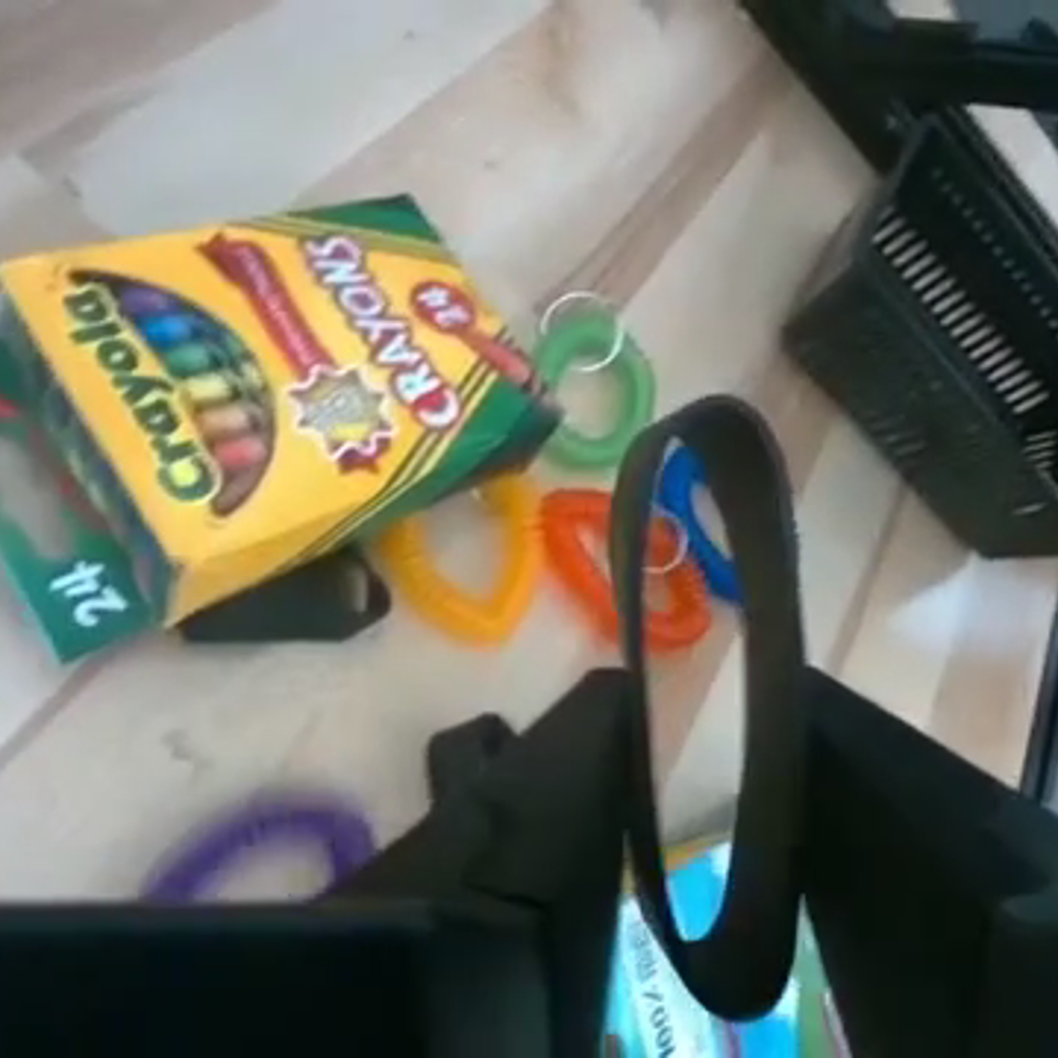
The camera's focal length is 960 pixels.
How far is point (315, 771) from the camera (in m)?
0.210
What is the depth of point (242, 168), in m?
0.244
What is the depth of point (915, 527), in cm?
37.2
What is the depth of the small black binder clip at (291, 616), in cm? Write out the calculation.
Actual span ≈ 3.5 cm
Opposite edges: (230, 643), (381, 577)
Span in pixels = √((381 − 230)² + (643 − 577)²) = 165 px
Depth = focal length × actual span ÷ span in pixels = 960 × 3.5 ÷ 165 = 20.4 cm
